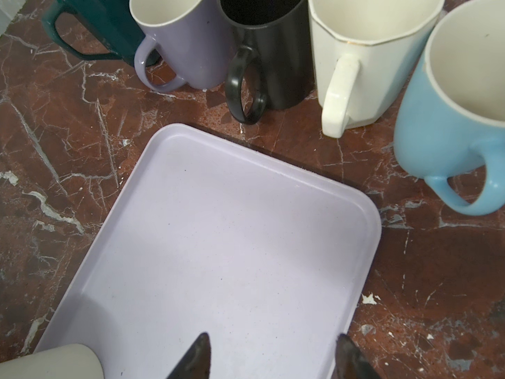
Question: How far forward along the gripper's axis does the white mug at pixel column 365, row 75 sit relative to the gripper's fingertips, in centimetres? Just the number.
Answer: 12.2

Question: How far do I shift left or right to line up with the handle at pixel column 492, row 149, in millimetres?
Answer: right by 121

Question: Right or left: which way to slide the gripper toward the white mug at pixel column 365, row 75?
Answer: right

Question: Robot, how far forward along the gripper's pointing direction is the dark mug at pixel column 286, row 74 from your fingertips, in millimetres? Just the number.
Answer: 193

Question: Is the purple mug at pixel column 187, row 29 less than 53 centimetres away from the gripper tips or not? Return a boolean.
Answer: True

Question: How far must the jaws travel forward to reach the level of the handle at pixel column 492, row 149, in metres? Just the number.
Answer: 0.067

